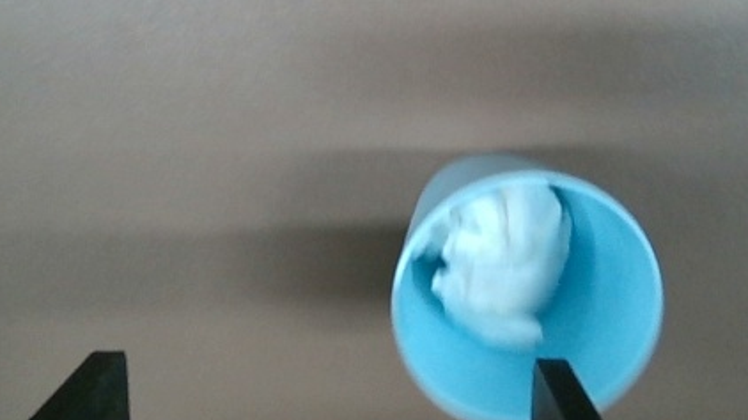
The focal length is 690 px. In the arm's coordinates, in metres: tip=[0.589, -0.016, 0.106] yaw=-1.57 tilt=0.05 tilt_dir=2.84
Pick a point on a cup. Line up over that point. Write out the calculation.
Cup: pixel (603, 314)
Spot straight below the gripper: (353, 249)
Offset right in the image ≈ 0.084 m
Offset up in the image ≈ -0.006 m
Image right, in the arm's axes = (cos(yaw), sin(yaw)) = (cos(-1.57), sin(-1.57)) = (0.001, -1.000)
Image up, in the arm's axes = (-sin(yaw), cos(yaw)) = (1.000, 0.001)
Move = offset right * image right + offset up * image up = 0.084 * (0.001, -1.000) + (-0.006) * (1.000, 0.001) = (-0.006, -0.084) m
New position = tip + move = (0.589, -0.016) + (-0.006, -0.084) = (0.583, -0.100) m
Distance to move = sqrt((-0.006)^2 + (-0.084)^2) = 0.084 m
Lined up to begin with (within 0.02 m)? 0.084 >= 0.02, so no
